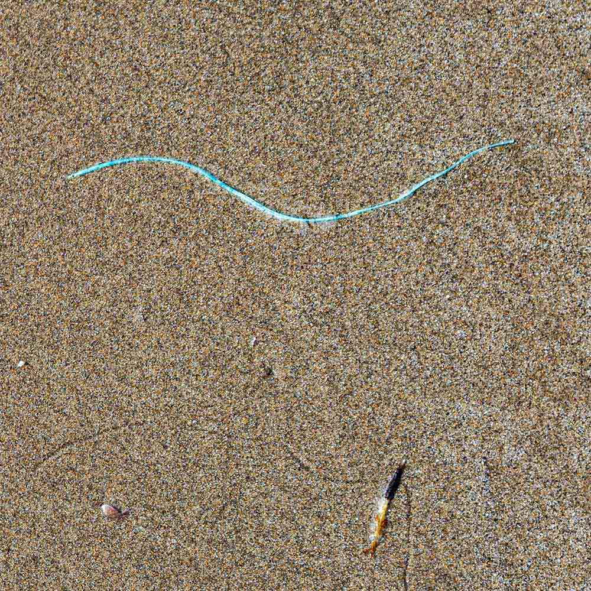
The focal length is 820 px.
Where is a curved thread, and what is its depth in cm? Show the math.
Location: (278, 214)
Edge pixels: (69, 175), (512, 143)
Apparent size = √((512 − 69)² + (175 − 143)²) = 444 px
Physical size ≈ 20.0 cm
Depth = focal length × physical size / apparent size = 820 × 20.0 / 444 = 36.9 cm
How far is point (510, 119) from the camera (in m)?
0.357
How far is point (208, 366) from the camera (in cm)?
37.3
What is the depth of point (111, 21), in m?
0.377
